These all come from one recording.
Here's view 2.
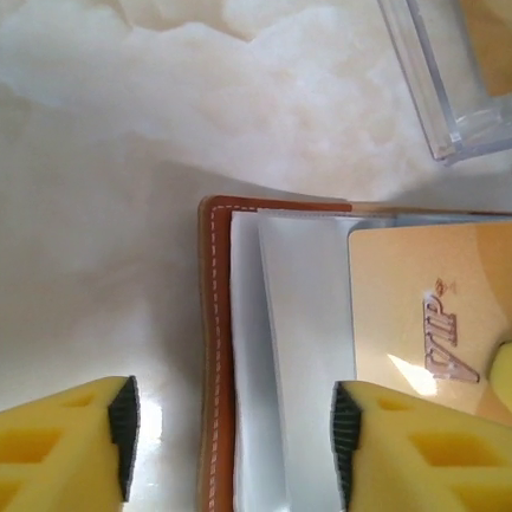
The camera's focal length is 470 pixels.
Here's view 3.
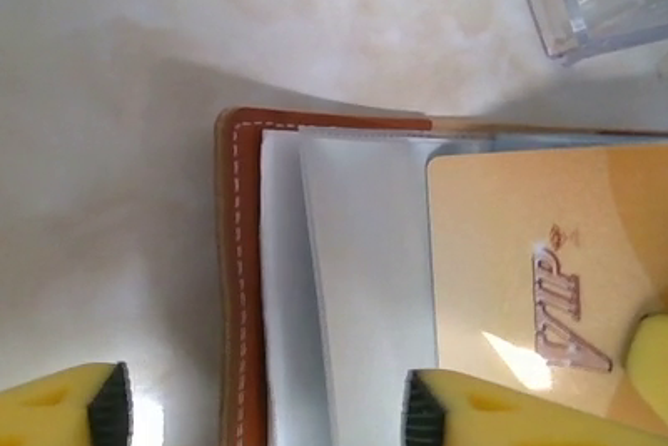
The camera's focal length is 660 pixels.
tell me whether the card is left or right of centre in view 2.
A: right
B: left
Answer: A
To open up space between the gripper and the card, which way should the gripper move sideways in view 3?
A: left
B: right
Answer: A
